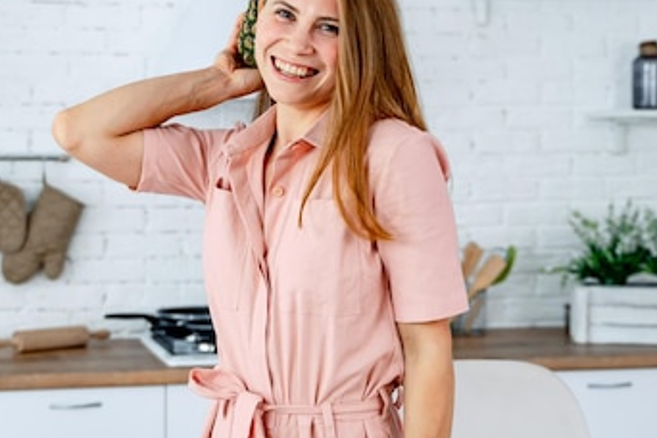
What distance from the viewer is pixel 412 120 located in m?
2.19

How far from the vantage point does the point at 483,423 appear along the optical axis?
287cm

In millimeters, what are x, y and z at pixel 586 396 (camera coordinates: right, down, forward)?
(722, 497, 3977)

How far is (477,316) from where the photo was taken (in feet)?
14.6

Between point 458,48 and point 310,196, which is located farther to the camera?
point 458,48

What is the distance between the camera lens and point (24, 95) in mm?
4148

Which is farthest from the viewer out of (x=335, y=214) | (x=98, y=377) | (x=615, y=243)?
(x=615, y=243)

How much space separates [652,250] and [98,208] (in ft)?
5.81

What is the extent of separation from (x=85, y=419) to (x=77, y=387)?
0.29 feet

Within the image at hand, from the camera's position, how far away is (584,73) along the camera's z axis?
4634 millimetres

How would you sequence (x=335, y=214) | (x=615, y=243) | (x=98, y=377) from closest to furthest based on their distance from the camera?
(x=335, y=214) → (x=98, y=377) → (x=615, y=243)

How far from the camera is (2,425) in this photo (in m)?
3.56

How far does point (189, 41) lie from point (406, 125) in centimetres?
188

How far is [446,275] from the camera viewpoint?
2.14 m

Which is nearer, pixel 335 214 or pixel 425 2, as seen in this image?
pixel 335 214

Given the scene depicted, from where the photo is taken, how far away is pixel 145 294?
4.29 metres

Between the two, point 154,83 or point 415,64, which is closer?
point 154,83

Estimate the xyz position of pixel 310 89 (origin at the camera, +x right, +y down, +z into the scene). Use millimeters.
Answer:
(-28, -200, 2155)

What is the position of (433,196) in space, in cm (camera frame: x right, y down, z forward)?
(16, -3, 214)

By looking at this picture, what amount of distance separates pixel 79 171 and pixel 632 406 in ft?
5.78

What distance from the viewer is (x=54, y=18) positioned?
4.17 m

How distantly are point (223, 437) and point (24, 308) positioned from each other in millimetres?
2102

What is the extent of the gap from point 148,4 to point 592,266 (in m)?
1.58
